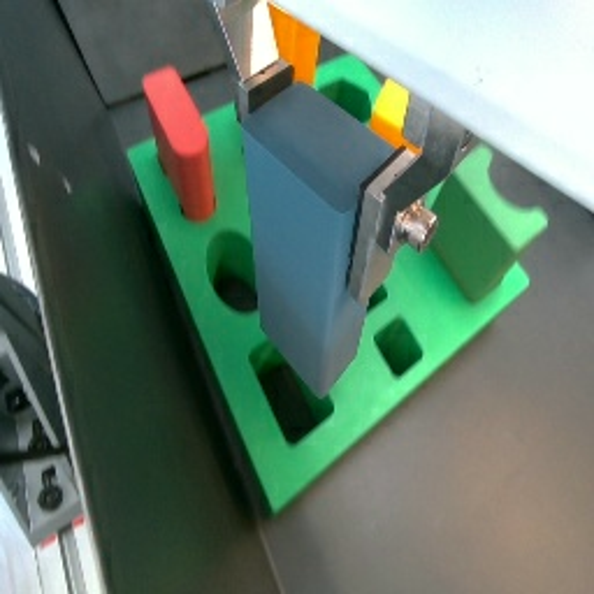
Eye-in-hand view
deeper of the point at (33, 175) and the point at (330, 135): The point at (33, 175)
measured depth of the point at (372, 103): 336 mm
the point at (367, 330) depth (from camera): 247 mm
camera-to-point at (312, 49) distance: 247 mm
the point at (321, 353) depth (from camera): 171 mm
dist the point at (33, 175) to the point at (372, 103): 275 mm
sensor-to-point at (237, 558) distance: 189 mm
